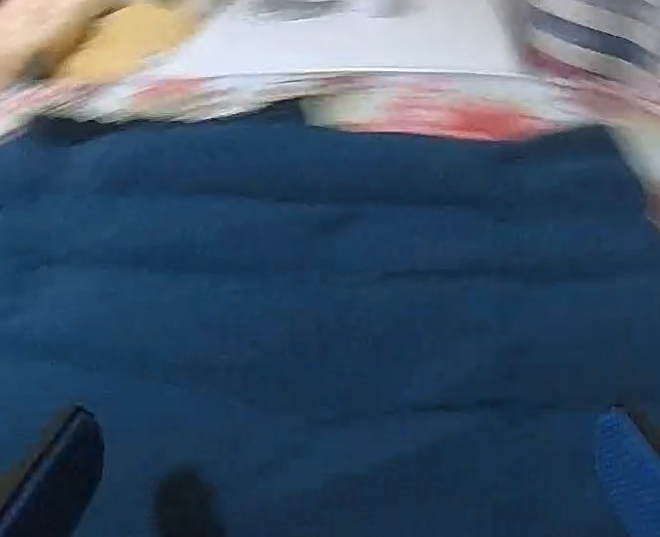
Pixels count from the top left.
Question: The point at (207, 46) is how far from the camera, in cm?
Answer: approximately 90.2 centimeters

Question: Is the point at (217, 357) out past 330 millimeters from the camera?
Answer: no

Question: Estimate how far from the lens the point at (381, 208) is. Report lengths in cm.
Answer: approximately 22.5 centimeters

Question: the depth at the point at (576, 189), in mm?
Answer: approximately 220 millimeters

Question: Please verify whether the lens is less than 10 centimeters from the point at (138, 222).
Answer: no

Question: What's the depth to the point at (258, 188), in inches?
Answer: approximately 9.2 inches

